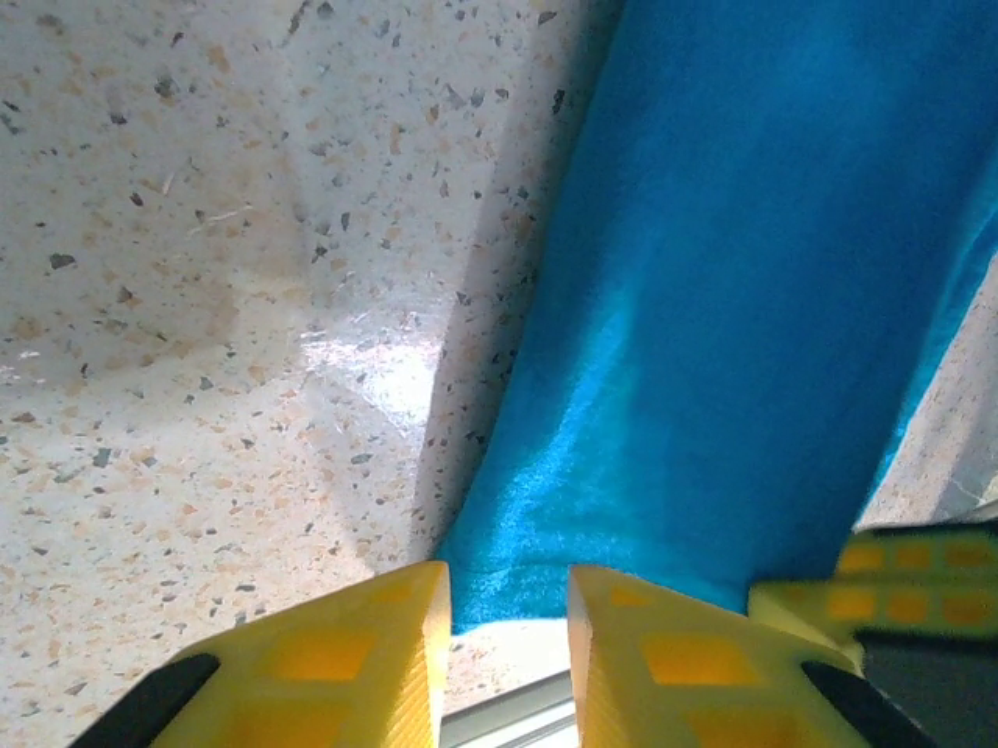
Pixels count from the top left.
Input: Does the blue cloth at 771,237 lie on the left-hand or right-hand side of the gripper?
Output: Right.
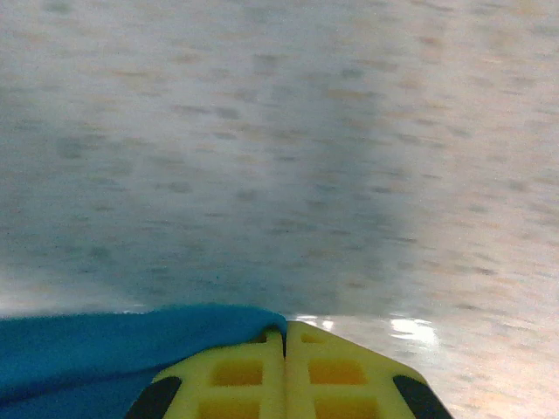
Input: Does the cloth at 44,379 lie on the left-hand or right-hand side of the gripper?
Output: Left.
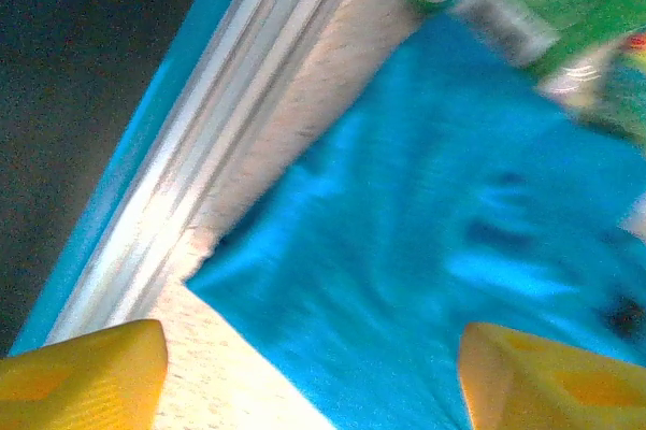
Input: Does the blue cloth at 451,204 lie on the left-hand or right-hand side of the gripper?
Output: Right.
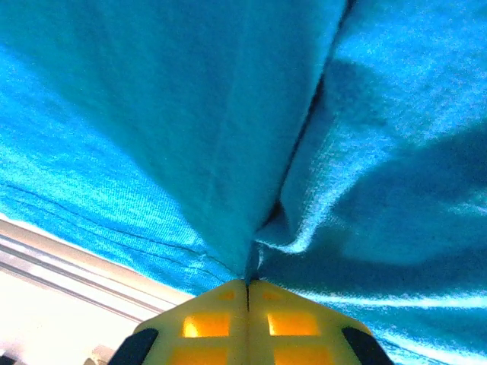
Input: Does the blue cloth at 175,133 lie on the left-hand or right-hand side of the gripper?
Output: Left.
